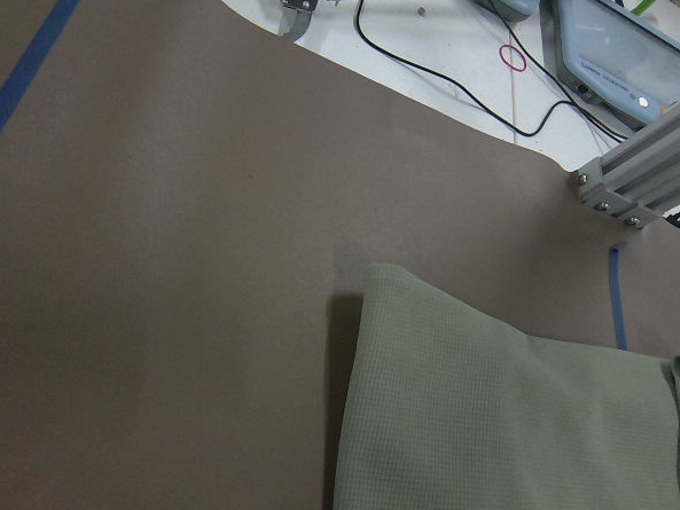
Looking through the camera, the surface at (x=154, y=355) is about 23.4 centimetres away.
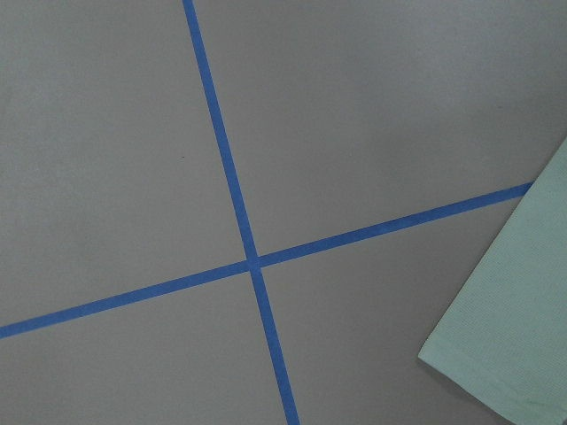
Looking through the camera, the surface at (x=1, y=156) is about 39.5 centimetres away.
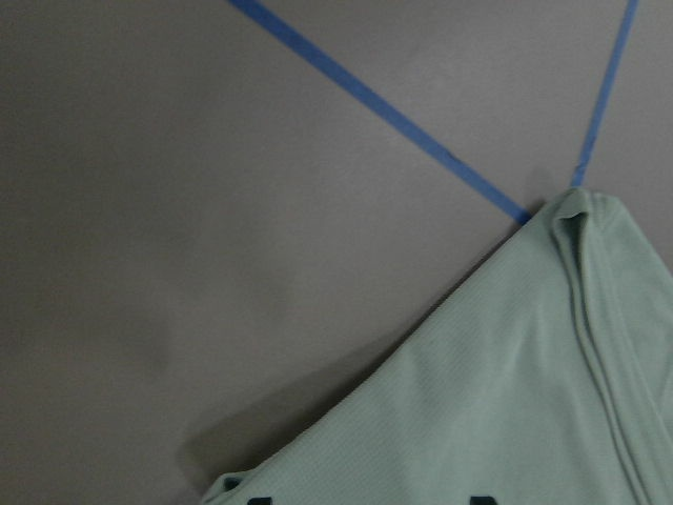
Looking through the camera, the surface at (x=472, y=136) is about 25.6 centimetres away.
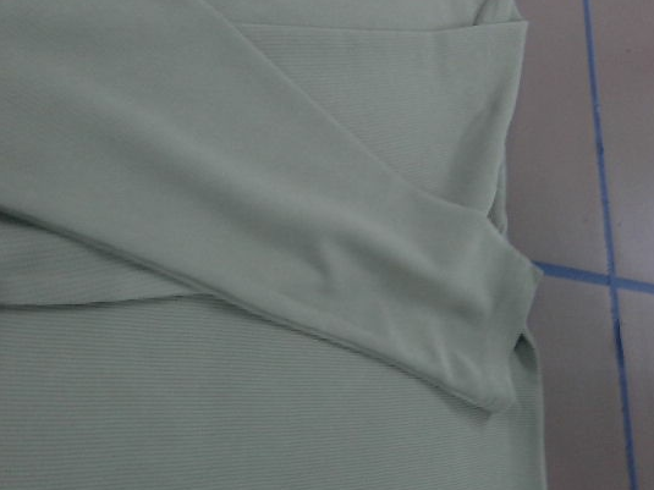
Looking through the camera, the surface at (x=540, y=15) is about 51.8 centimetres away.
